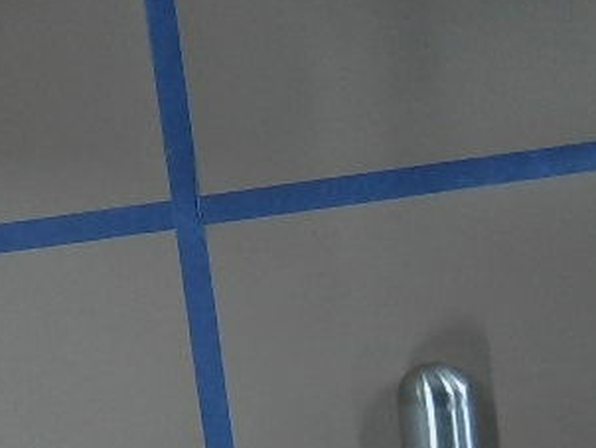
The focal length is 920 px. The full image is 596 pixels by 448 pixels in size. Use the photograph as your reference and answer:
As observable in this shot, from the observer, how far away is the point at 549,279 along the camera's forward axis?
1.068 ft

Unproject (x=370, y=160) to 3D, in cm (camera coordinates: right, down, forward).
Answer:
(2.4, -2.1, 31.7)

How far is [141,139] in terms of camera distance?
30.7 centimetres

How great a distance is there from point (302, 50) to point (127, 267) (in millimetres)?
92

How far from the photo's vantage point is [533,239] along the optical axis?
0.325m

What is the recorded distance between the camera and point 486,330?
323 mm

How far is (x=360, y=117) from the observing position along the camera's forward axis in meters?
0.317

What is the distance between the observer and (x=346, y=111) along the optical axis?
0.316m

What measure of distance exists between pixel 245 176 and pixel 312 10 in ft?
0.191

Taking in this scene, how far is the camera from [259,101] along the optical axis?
1.024 ft

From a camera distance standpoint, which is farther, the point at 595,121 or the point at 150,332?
the point at 595,121

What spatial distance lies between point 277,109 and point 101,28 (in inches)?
2.51

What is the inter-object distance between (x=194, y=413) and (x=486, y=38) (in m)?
0.158

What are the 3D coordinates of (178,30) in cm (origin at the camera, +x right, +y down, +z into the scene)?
(-4.0, -6.3, 30.8)

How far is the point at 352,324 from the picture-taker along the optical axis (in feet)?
1.038

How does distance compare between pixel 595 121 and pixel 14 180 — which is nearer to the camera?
pixel 14 180

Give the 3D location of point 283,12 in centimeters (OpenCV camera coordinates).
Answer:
(-0.6, -6.9, 31.3)

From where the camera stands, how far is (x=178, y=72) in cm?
30.8

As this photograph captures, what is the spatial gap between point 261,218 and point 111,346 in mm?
67

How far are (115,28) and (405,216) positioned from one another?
4.52 inches
